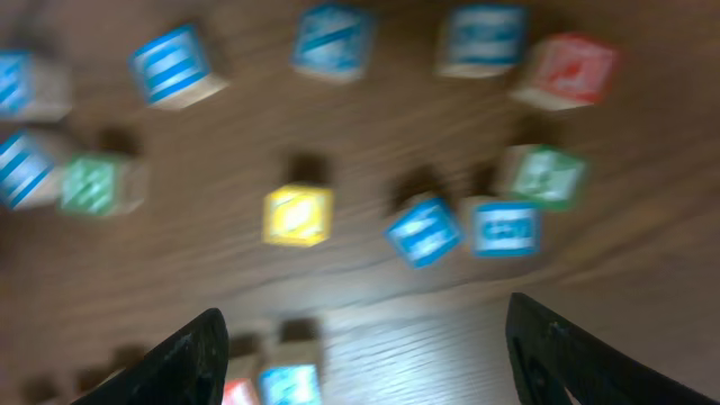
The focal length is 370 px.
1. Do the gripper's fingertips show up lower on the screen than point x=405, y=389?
no
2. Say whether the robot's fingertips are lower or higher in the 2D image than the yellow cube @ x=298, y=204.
lower
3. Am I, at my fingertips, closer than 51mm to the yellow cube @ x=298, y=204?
no
